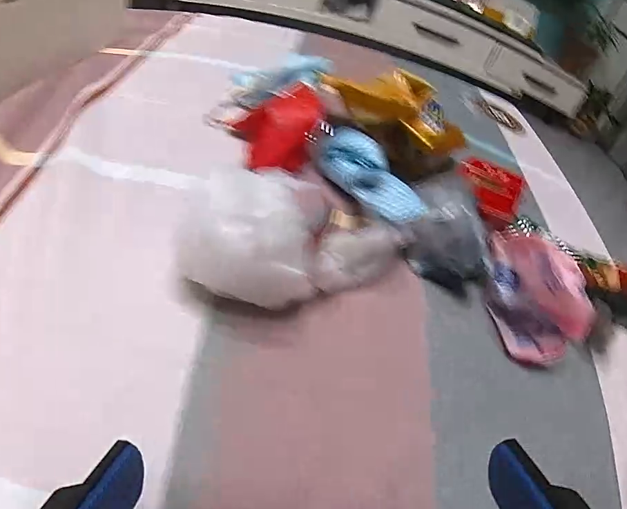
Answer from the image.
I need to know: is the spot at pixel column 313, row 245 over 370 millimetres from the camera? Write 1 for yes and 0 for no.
0

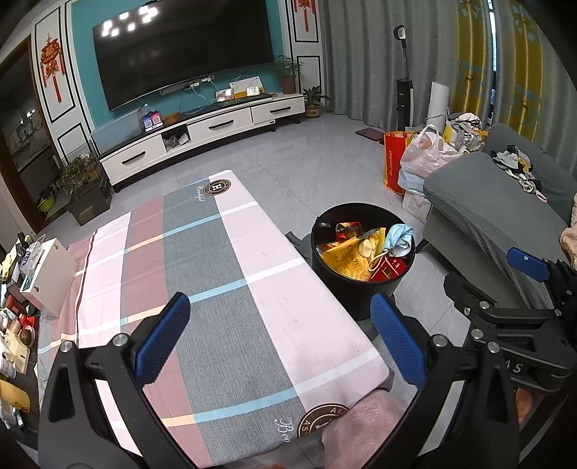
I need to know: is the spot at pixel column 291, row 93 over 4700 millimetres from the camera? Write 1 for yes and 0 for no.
0

